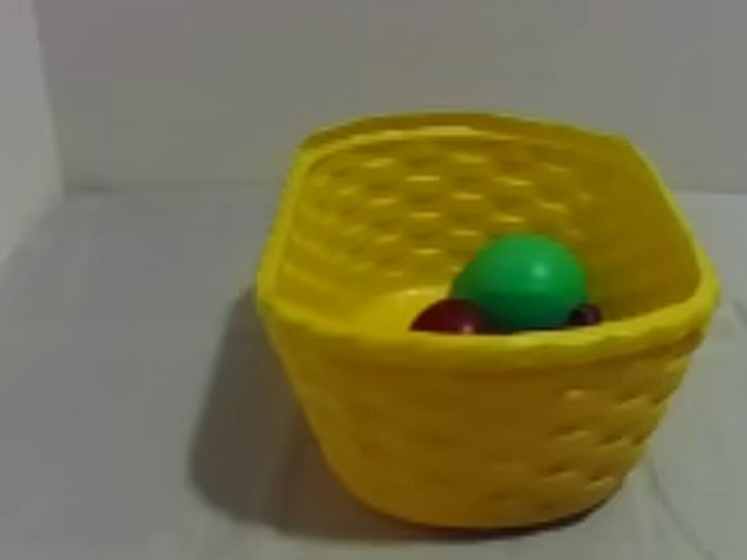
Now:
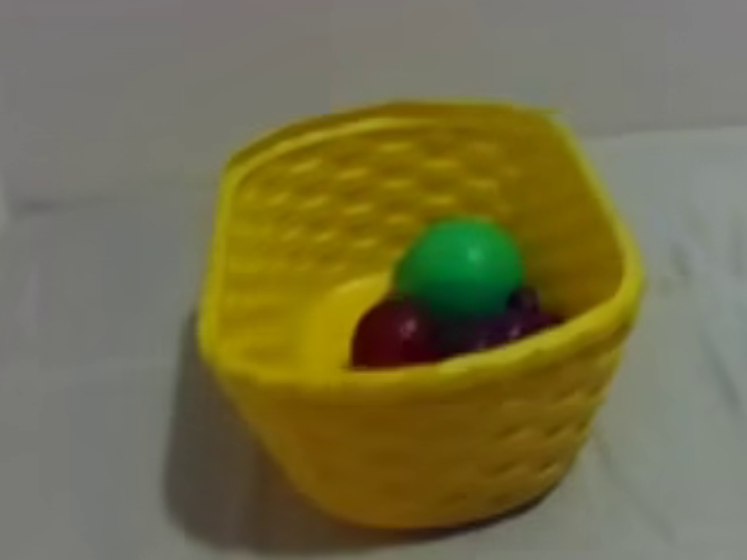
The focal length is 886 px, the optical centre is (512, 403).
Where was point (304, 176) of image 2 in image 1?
[375, 173]
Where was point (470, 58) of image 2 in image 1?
[549, 97]
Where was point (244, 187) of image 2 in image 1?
[315, 171]
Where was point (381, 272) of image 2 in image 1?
[439, 283]
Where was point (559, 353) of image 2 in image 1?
[629, 346]
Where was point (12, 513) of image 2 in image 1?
[24, 464]
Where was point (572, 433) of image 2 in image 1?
[628, 445]
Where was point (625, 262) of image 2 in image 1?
[700, 275]
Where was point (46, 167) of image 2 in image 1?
[111, 150]
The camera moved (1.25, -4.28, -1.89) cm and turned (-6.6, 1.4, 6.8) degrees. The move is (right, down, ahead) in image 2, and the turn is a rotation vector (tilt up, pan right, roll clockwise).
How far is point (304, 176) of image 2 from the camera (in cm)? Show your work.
In image 1: (375, 173)
Lens distortion: too large to triangulate
Estimated depth ≈ 46.9 cm
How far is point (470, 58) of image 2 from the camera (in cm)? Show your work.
In image 1: (549, 97)
Lens distortion: too large to triangulate
Estimated depth ≈ 61.7 cm
